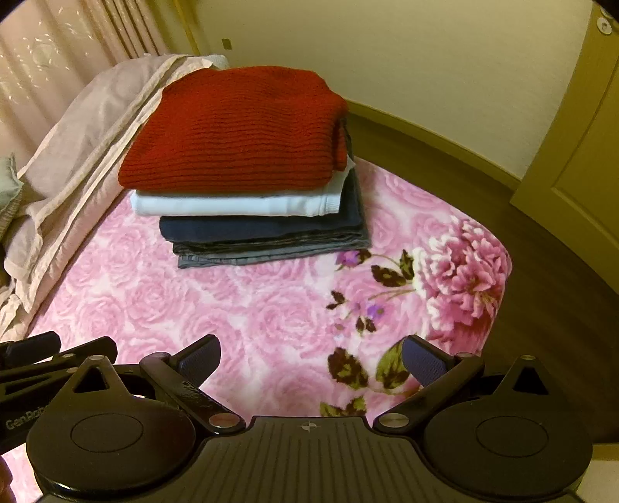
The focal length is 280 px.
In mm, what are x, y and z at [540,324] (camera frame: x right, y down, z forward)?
(899, 224, 837)

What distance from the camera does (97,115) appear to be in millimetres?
496

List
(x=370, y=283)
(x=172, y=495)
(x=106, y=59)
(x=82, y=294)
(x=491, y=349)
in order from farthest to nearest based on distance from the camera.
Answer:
(x=106, y=59) → (x=491, y=349) → (x=82, y=294) → (x=370, y=283) → (x=172, y=495)

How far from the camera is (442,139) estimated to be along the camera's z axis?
1.162 meters

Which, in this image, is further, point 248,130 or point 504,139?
point 504,139

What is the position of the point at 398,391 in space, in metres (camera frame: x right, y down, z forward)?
(0.121, 0.167, 0.348)

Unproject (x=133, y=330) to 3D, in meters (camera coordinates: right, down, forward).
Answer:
(-0.307, 0.111, 0.432)

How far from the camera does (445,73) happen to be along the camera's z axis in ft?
2.920

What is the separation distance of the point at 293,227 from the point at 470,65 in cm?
105.6

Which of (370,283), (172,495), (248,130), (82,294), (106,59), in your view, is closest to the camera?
(172,495)

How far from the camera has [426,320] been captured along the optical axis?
37.9 centimetres

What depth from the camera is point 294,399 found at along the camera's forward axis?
0.363m

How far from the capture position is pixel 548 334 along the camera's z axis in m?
0.816

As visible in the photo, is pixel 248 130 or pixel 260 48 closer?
pixel 248 130

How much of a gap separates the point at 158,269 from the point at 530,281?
1248mm

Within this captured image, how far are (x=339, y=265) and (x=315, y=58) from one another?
4.312 feet

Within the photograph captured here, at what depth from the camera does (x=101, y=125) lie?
1.619ft

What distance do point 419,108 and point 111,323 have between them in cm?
139.5

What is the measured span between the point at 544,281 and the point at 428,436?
4.190 ft

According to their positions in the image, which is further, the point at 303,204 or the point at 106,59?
the point at 106,59

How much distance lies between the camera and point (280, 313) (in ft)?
1.373

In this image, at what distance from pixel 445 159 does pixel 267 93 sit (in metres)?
1.157

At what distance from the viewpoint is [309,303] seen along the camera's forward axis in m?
0.419
